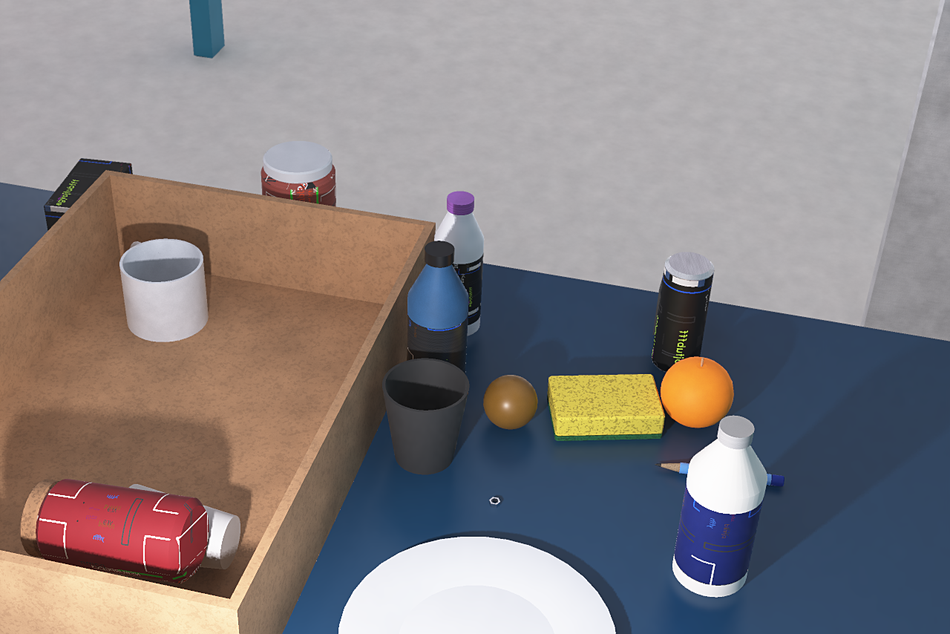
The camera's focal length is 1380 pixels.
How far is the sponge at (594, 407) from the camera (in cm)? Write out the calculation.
True size ≈ 11.8 cm
Opposite edges: (549, 408), (661, 406)
Size in the image = √((661 − 549)² + (408 − 406)²) = 112 px
Depth = focal length × true size / size in the image = 1380 × 11.8 / 112 = 145.4 cm
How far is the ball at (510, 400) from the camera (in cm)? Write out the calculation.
True size ≈ 5.5 cm
Opposite edges: (510, 375), (510, 428)
Size in the image = 428 − 375 = 53 px
Depth = focal length × true size / size in the image = 1380 × 5.5 / 53 = 143.2 cm
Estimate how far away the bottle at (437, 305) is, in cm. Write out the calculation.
True size ≈ 12.4 cm
Opposite edges: (436, 358), (440, 240)
Size in the image = √((440 − 436)² + (358 − 240)²) = 118 px
Depth = focal length × true size / size in the image = 1380 × 12.4 / 118 = 145.0 cm
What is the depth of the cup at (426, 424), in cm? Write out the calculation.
True size ≈ 11.5 cm
Opposite edges: (426, 358), (426, 474)
Size in the image = 474 − 358 = 116 px
Depth = focal length × true size / size in the image = 1380 × 11.5 / 116 = 136.8 cm
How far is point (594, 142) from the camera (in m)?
3.286
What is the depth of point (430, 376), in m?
1.393
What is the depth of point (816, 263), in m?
2.884
